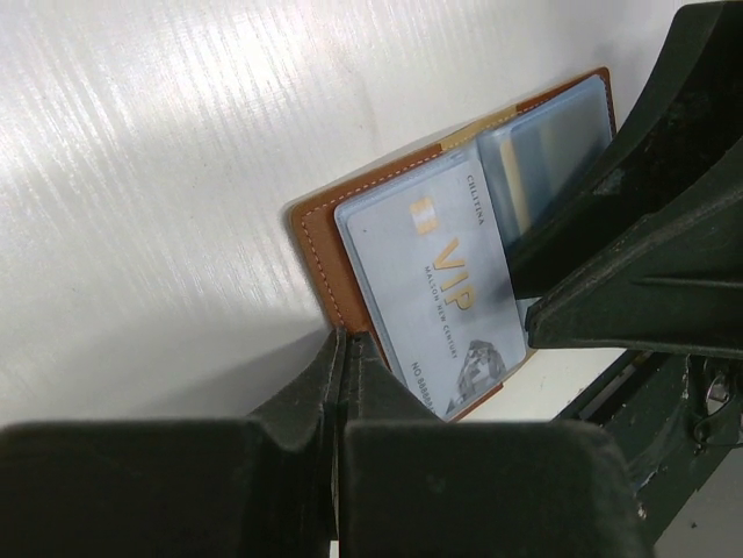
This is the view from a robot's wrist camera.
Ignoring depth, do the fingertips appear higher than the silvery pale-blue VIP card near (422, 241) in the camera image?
No
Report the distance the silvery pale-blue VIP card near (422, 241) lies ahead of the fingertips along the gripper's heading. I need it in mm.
28 millimeters
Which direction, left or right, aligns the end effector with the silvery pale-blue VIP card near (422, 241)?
Right
